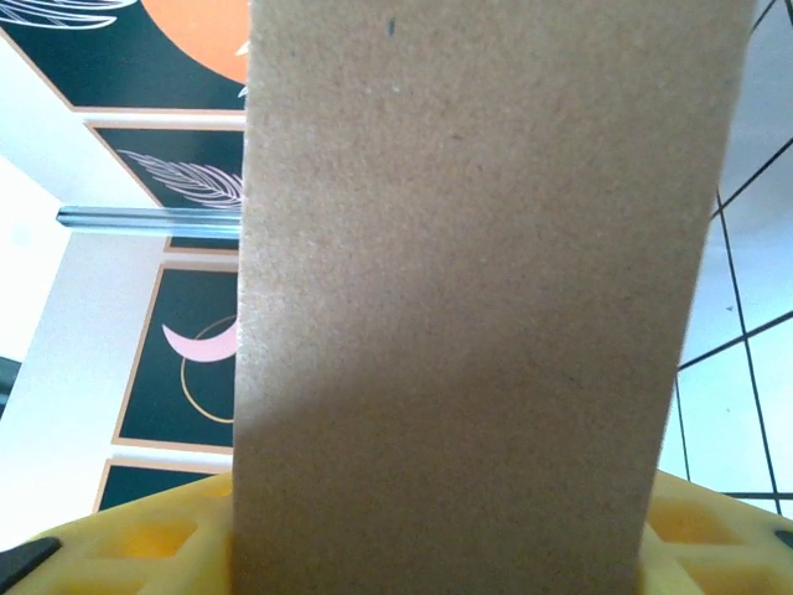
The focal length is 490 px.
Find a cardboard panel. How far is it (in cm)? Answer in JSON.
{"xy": [483, 298], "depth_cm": 5.6}
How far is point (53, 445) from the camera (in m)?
0.790
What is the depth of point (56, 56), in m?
0.585
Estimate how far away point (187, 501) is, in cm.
7.3
